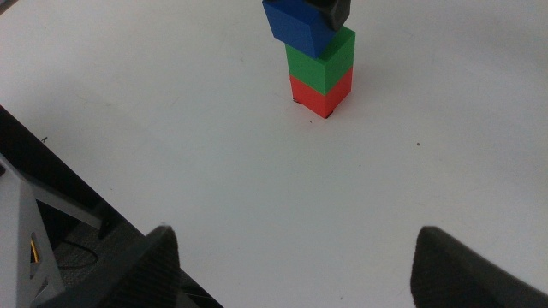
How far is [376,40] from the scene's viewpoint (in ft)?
1.621

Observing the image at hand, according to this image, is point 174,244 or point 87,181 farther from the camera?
point 87,181

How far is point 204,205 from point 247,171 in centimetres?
6.2

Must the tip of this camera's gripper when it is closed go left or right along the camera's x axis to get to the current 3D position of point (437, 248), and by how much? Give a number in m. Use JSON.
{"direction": "right", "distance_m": 0.036}

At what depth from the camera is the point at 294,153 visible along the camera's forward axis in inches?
17.54

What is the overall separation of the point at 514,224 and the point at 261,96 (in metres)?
0.305

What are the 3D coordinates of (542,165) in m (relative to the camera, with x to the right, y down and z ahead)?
(0.276, 0.013, 0.400)

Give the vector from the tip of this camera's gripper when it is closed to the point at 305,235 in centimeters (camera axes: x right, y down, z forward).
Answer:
(2.6, 5.5, 28.6)

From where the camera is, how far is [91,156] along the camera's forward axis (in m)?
0.485

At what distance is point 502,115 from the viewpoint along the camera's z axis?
1.406 feet

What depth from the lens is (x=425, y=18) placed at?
49.8cm

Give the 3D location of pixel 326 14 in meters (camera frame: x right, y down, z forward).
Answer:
(0.042, -0.110, 0.308)

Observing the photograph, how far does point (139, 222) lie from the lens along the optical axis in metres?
0.438

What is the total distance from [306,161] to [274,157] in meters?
0.037

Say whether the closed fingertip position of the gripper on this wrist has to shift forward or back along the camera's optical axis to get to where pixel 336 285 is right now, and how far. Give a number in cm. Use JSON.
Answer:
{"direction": "forward", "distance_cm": 26.1}

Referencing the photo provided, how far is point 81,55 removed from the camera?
0.558 metres

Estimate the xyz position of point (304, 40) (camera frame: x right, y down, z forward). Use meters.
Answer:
(0.027, -0.099, 0.340)

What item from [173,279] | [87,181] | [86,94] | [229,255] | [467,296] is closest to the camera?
[467,296]

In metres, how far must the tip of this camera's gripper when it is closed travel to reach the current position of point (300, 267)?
0.287

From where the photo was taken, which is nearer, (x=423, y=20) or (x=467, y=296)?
(x=467, y=296)

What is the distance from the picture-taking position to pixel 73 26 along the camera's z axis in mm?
584

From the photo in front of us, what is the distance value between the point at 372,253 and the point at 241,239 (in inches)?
5.30

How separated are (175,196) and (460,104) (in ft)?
1.115

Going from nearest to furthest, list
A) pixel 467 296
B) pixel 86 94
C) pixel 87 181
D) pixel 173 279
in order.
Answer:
pixel 467 296 → pixel 173 279 → pixel 87 181 → pixel 86 94

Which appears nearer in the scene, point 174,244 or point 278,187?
point 174,244

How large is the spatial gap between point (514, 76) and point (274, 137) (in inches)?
11.18

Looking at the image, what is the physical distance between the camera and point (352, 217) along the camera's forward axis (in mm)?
405
